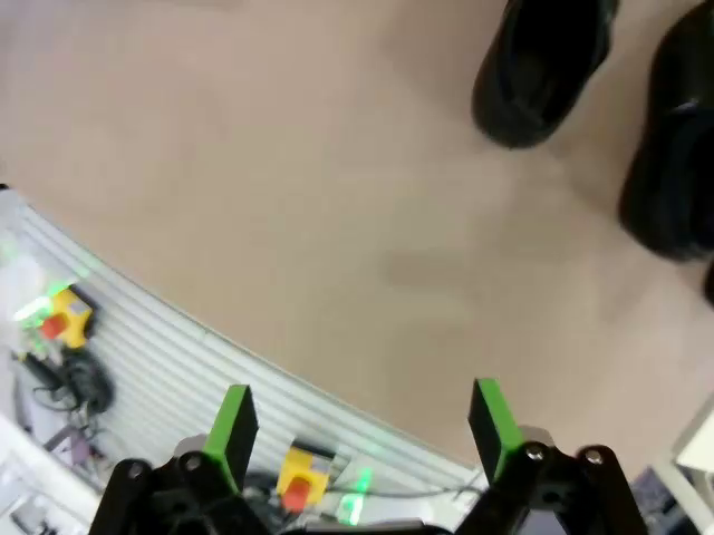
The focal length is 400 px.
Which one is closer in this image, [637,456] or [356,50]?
[356,50]

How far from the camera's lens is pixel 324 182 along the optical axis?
0.346 metres

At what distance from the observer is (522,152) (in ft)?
1.010

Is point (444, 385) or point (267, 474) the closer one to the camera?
point (444, 385)

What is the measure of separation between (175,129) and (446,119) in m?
0.256

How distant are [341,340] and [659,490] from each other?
201.5 cm

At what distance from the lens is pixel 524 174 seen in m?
0.313

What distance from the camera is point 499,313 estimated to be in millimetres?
353

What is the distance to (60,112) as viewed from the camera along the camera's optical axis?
1.213ft

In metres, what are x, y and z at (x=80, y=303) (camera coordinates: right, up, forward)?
(-0.479, -0.049, 0.589)

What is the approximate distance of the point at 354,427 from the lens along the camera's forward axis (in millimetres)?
587

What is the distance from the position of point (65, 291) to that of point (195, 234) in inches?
16.18

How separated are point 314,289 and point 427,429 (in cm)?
19.2

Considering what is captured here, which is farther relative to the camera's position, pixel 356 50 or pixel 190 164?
pixel 190 164

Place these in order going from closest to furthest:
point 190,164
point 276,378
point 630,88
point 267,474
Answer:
point 630,88
point 190,164
point 276,378
point 267,474

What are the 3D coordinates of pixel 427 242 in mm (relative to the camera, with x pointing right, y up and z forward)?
(61, 29, 346)

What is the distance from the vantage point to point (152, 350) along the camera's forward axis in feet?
2.036

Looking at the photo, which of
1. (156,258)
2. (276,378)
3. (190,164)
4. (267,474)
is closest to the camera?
(190,164)

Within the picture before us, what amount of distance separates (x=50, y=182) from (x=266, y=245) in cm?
31.9

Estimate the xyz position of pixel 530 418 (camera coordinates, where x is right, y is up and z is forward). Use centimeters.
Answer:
(18.2, -15.0, 38.1)

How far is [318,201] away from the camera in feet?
1.155

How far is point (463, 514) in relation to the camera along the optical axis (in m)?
0.594

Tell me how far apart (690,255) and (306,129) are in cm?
32.5
